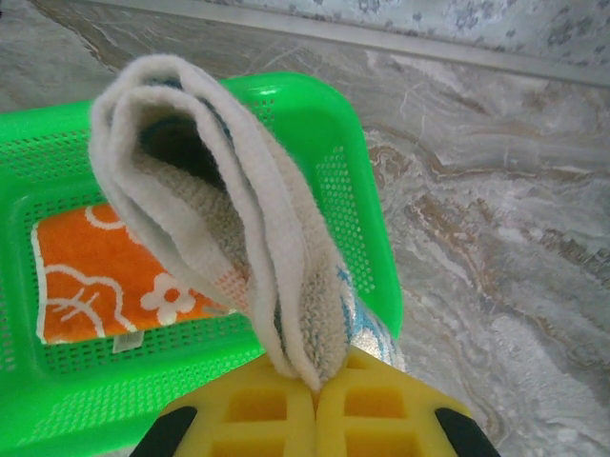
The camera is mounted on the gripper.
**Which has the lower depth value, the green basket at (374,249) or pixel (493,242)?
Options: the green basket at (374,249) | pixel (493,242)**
the green basket at (374,249)

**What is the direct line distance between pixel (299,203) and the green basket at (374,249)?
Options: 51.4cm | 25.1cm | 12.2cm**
25.1cm

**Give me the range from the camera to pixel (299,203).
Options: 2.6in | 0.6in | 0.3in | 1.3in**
2.6in

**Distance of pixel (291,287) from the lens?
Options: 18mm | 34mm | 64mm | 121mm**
64mm

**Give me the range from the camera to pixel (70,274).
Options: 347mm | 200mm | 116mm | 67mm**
347mm

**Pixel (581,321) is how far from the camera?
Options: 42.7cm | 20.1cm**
42.7cm

